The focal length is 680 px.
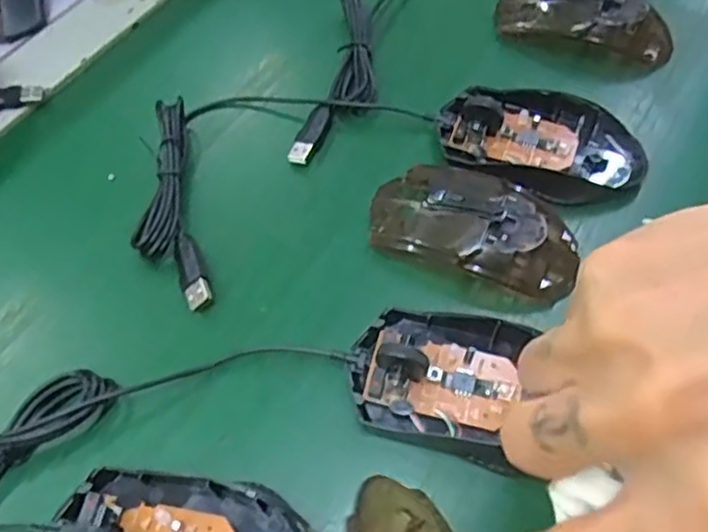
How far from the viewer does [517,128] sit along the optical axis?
15.51 inches

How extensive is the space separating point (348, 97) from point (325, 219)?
0.273 ft

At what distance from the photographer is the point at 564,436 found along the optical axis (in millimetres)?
167

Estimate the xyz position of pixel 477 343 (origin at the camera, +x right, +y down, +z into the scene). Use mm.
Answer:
(61, 38, 333)

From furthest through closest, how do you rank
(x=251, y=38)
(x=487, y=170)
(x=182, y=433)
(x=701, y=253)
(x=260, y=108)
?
1. (x=251, y=38)
2. (x=260, y=108)
3. (x=487, y=170)
4. (x=182, y=433)
5. (x=701, y=253)

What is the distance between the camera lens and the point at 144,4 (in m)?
0.482

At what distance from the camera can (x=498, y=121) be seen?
1.252 ft

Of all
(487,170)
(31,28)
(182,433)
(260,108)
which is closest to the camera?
(182,433)

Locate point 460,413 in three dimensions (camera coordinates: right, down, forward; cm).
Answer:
(4.8, 6.6, 30.6)

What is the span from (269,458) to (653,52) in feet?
1.109

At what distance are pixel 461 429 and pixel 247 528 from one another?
10.2cm

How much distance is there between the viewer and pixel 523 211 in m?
0.344

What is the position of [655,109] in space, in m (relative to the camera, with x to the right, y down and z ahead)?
(0.180, -0.093, 0.406)

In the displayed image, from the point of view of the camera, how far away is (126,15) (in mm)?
475

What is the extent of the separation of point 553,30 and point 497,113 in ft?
0.297

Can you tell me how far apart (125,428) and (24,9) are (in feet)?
1.018

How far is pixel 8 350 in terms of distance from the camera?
0.341 metres

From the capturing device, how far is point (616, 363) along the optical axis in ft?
0.521

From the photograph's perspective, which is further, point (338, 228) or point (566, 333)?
point (338, 228)

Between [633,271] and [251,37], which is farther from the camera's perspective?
[251,37]

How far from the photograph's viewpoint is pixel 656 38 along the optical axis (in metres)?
0.425

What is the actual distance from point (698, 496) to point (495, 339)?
19.2cm

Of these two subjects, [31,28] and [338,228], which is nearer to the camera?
[338,228]
